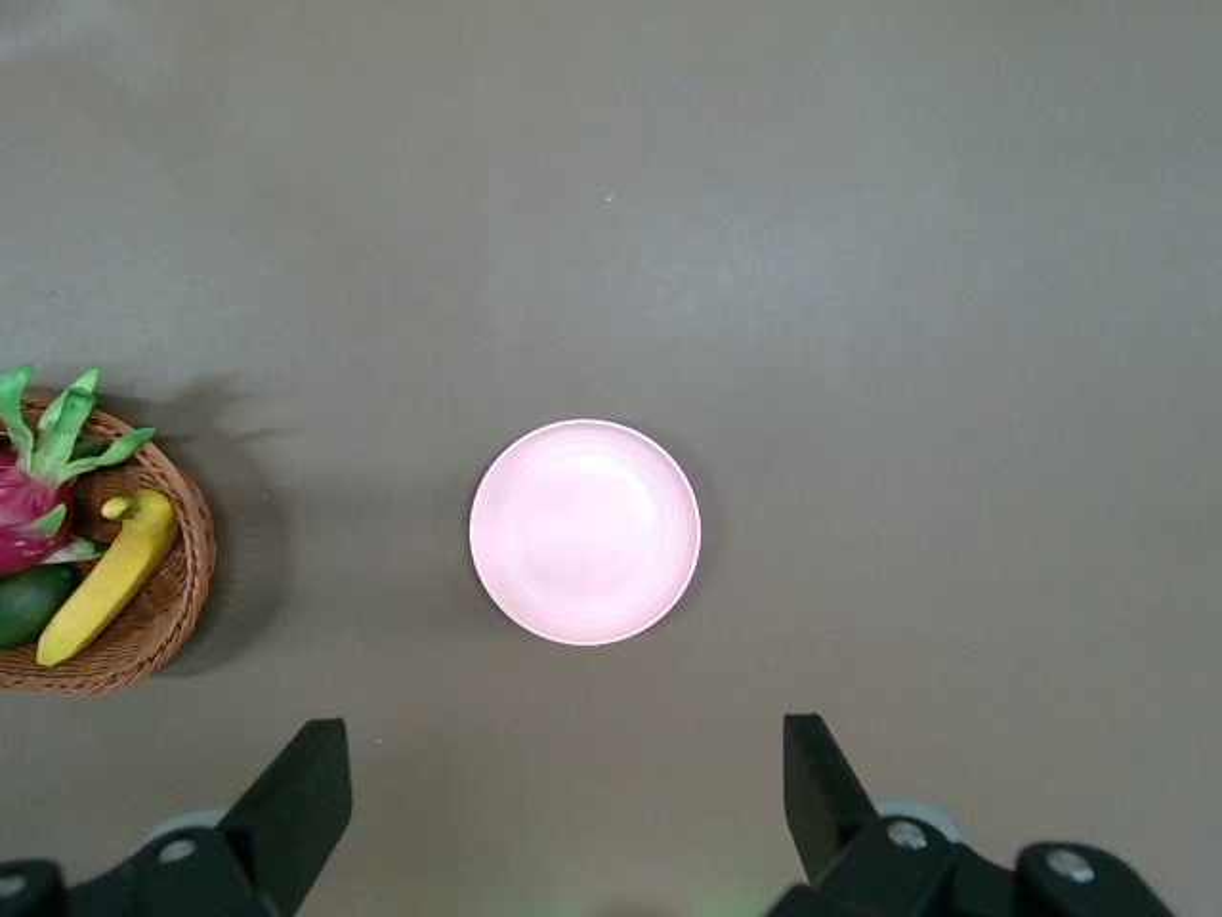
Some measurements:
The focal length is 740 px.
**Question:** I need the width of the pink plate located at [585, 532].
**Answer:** Close to 20.1 cm.

